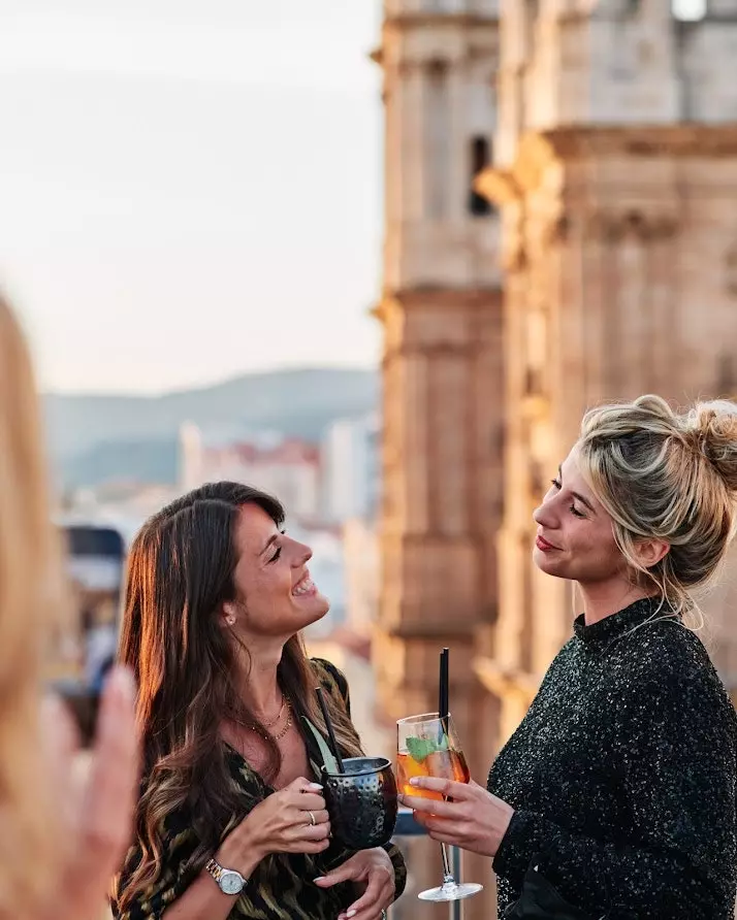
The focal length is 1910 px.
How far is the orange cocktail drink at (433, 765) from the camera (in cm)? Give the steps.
Edges: (396, 769), (468, 770)
Actual span ≈ 17.2 cm
Span in the image = √((468 − 396)² + (770 − 769)²) = 72 px
Depth = focal length × actual span / span in the image = 1910 × 17.2 / 72 = 456.3 cm
